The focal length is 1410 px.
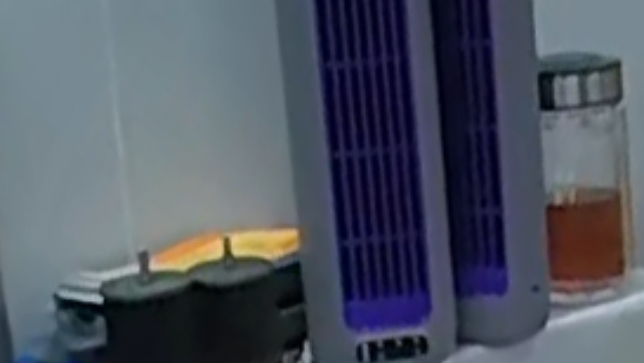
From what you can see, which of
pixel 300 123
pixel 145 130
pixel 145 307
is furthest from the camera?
pixel 145 130

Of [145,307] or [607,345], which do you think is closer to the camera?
[145,307]

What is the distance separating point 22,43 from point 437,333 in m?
0.311

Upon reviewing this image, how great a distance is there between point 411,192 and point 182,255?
0.562ft

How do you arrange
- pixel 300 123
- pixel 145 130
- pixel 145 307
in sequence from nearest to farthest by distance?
pixel 145 307 < pixel 300 123 < pixel 145 130

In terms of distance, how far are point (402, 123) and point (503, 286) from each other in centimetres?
12.2

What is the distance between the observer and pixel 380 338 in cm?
77.7

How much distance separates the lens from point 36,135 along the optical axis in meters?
0.883

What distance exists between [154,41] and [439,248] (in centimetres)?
20.7

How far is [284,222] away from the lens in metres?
0.833

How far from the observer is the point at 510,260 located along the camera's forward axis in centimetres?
81.7

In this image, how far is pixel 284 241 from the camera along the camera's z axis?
0.835m

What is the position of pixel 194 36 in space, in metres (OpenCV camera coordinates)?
(-0.074, -0.084, 0.811)

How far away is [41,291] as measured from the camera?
901mm

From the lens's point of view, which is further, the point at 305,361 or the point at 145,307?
the point at 305,361

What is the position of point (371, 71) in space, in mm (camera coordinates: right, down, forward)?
(26, -59, 756)

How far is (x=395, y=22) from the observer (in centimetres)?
75.0

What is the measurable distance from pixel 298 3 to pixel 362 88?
0.057 m

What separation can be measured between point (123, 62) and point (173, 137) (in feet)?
0.178

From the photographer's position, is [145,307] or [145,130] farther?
[145,130]

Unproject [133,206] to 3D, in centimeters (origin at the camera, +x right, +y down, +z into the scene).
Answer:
(-11.6, 1.5, 86.1)

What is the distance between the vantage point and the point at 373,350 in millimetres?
778

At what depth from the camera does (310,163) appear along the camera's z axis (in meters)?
0.770
